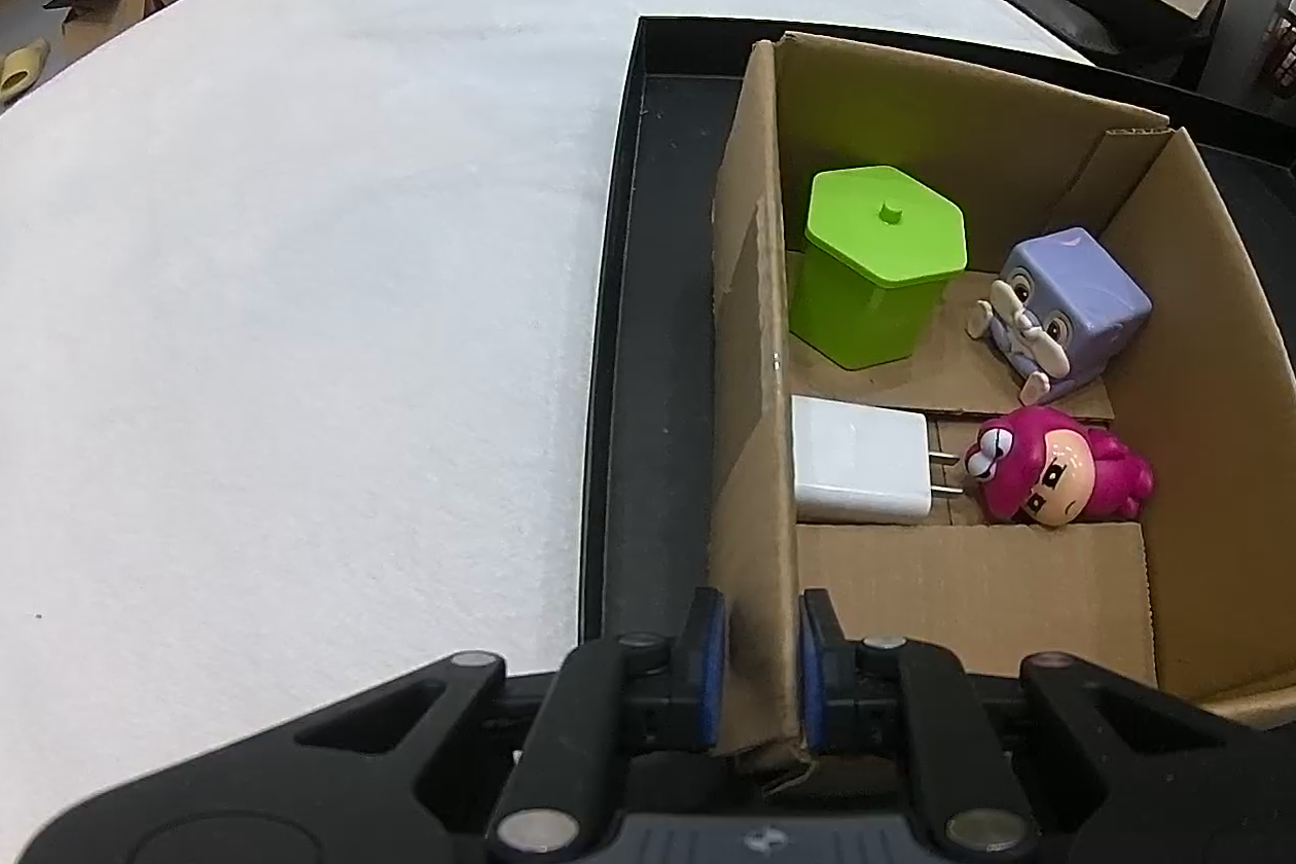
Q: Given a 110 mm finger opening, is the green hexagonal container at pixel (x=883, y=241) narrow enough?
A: yes
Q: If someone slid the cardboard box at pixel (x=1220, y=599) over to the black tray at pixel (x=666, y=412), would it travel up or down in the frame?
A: up
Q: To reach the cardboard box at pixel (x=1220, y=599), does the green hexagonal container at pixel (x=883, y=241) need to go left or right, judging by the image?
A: right
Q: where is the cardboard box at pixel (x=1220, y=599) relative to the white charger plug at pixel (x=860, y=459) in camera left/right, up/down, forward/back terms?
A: 116 mm to the right; 45 mm down; 27 mm back
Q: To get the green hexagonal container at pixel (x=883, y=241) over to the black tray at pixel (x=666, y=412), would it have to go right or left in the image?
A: left
